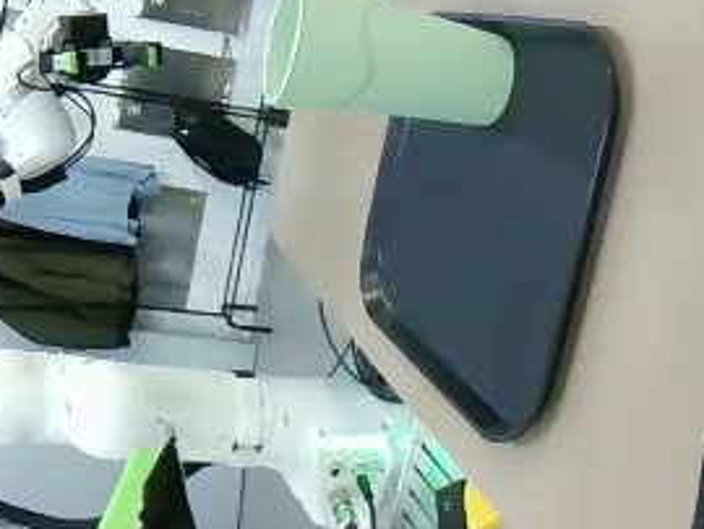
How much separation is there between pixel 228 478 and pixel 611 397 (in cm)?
462.6

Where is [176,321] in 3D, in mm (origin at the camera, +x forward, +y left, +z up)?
(4568, 863, -285)

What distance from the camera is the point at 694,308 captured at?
430mm

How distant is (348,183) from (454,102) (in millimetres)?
331

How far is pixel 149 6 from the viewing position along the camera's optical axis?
4165 millimetres

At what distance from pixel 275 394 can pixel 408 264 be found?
14.70 inches

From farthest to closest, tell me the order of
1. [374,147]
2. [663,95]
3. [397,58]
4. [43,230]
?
[43,230] > [374,147] > [397,58] > [663,95]

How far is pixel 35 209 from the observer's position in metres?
4.122

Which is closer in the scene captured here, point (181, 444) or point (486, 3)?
point (486, 3)

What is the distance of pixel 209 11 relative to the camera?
13.939 ft

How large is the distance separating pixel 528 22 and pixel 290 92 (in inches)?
6.29

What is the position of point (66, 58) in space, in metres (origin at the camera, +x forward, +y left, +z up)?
(1.077, 0.344, 0.241)

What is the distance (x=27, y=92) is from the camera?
116.9cm

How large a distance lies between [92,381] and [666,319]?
71.3 centimetres

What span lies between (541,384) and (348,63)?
0.752ft

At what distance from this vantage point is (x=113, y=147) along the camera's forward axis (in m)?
4.309

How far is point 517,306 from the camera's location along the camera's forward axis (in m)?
0.590

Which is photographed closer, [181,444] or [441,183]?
[441,183]

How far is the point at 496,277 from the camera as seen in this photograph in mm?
620

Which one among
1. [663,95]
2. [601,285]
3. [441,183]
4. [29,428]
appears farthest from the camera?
[29,428]

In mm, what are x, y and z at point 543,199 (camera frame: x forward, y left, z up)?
(575, -118, 40)

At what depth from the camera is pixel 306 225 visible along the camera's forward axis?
1074 mm

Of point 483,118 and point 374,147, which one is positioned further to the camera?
point 374,147
